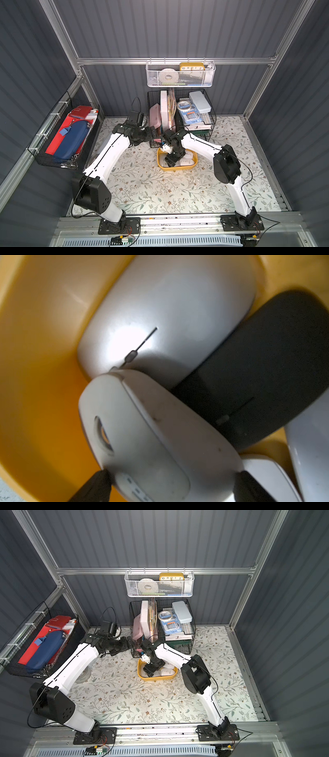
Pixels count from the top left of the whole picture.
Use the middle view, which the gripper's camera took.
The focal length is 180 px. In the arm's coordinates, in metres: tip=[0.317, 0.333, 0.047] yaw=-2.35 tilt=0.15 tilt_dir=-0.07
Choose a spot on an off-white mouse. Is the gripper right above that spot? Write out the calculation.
Off-white mouse: pixel (155, 443)
Going straight down, the gripper lands at: (176, 480)
Error right in the image: about -0.008 m
Error up in the image: about 0.028 m
Image right, in the arm's axes = (cos(yaw), sin(yaw)) = (cos(-2.35), sin(-2.35)) = (-0.703, -0.711)
Image up, in the arm's axes = (-sin(yaw), cos(yaw)) = (0.711, -0.703)
Move = error right * image right + error up * image up = -0.008 * (-0.703, -0.711) + 0.028 * (0.711, -0.703) = (0.026, -0.014) m
Target = tip + move = (0.317, 0.333) + (0.026, -0.014) = (0.343, 0.319) m
Distance to move = sqrt(0.026^2 + (-0.014)^2) = 0.030 m
Lined up (within 0.02 m)? 0.030 >= 0.02, so no
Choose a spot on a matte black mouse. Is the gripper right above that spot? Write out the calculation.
Matte black mouse: pixel (269, 367)
Going straight down, the gripper lands at: (176, 480)
Error right in the image: about 0.047 m
Error up in the image: about 0.055 m
Image right, in the arm's axes = (cos(yaw), sin(yaw)) = (cos(-2.35), sin(-2.35)) = (-0.703, -0.711)
Image up, in the arm's axes = (-sin(yaw), cos(yaw)) = (0.711, -0.703)
Move = error right * image right + error up * image up = 0.047 * (-0.703, -0.711) + 0.055 * (0.711, -0.703) = (0.006, -0.072) m
Target = tip + move = (0.317, 0.333) + (0.006, -0.072) = (0.323, 0.261) m
Distance to move = sqrt(0.006^2 + (-0.072)^2) = 0.072 m
Lined up (within 0.02 m)? 0.072 >= 0.02, so no
